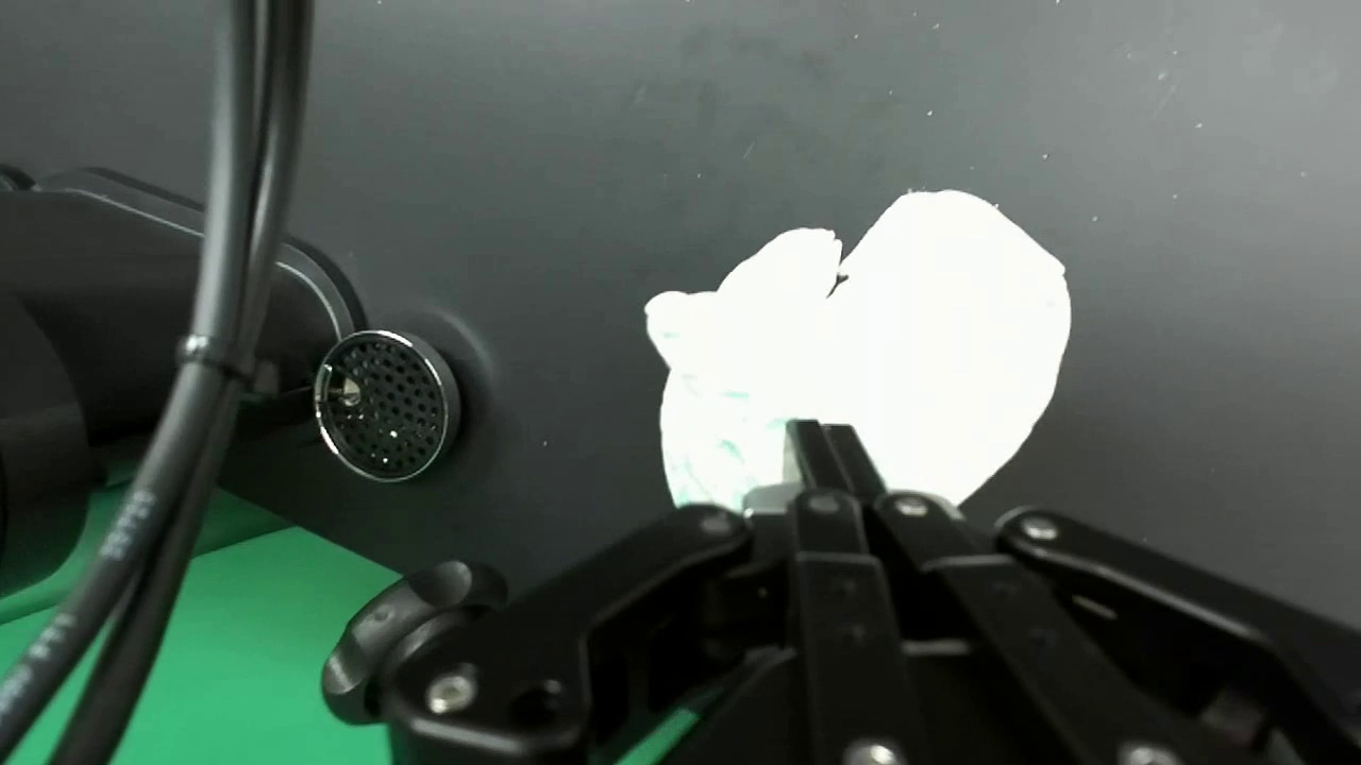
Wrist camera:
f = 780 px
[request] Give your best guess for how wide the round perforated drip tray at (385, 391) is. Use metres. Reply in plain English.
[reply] 0.091 metres wide.
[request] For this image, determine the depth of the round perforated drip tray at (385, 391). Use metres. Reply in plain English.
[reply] I'd estimate 0.460 metres.
